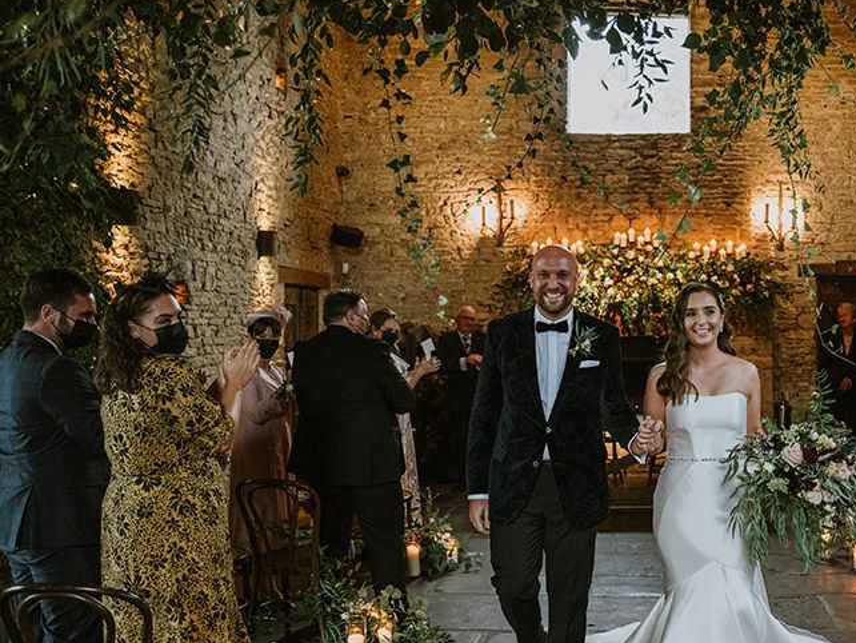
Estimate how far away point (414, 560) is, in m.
5.727
